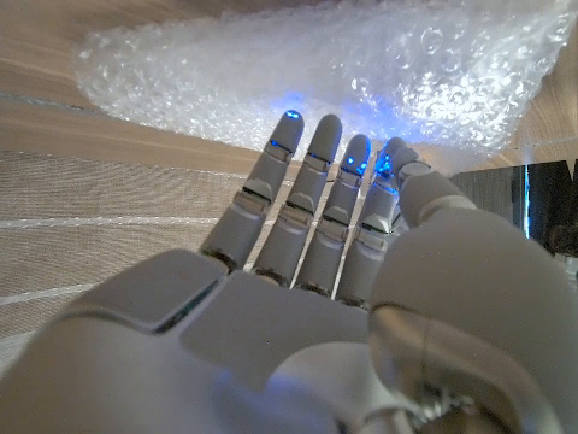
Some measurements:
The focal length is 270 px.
pixel (543, 150) depth from viewpoint - 410 millimetres
pixel (352, 162) distance from lens - 132 millimetres
pixel (543, 150) distance from pixel (352, 162) - 510 millimetres
pixel (220, 176) depth (from camera) - 689 millimetres
